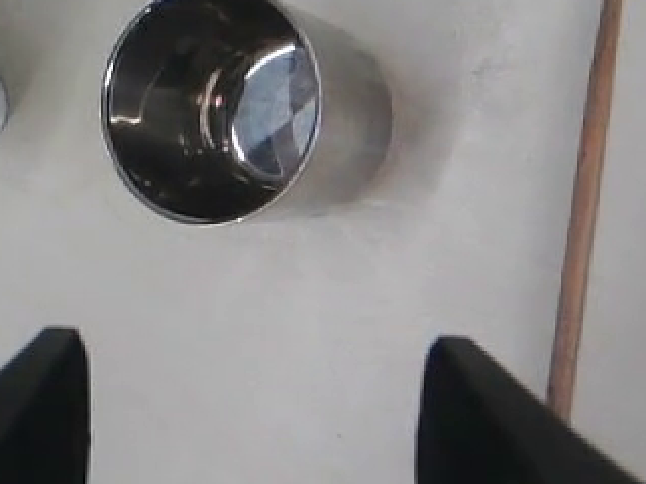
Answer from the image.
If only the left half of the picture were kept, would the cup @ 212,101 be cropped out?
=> no
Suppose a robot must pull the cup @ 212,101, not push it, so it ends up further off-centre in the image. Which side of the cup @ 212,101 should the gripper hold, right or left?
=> left
